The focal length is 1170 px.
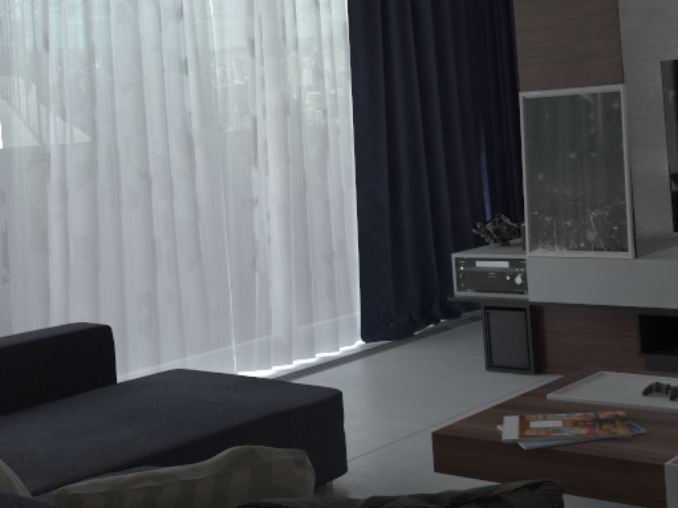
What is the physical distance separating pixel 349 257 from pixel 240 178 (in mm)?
886

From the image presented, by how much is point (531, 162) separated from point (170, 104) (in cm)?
158

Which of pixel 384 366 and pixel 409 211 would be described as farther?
pixel 409 211

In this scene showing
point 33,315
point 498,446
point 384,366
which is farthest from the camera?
point 384,366

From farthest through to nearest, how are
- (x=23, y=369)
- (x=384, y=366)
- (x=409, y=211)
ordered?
(x=409, y=211) > (x=384, y=366) > (x=23, y=369)

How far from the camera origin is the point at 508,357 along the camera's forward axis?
16.9 ft

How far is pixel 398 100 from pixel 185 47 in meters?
1.50

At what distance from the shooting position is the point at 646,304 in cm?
467

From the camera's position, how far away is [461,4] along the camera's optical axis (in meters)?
6.60

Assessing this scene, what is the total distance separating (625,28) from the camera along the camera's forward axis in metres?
4.66

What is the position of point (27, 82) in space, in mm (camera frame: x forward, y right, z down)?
(4546, -1206, -662)

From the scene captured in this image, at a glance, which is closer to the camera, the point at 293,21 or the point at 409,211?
the point at 293,21

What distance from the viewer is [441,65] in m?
6.52

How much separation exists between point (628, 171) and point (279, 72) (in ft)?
5.81

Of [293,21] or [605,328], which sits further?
[293,21]

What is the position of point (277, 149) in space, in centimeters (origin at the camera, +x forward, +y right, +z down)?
(557, -29, -50)

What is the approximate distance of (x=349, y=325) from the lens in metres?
5.98

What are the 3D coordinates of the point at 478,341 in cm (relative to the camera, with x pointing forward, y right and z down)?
(591, 69, 43)

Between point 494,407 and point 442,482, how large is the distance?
621 mm

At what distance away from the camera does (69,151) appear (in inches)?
186

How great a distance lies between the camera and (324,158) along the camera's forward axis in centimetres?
577

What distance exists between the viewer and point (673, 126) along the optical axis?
4.69 m

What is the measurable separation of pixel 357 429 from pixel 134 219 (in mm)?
1314
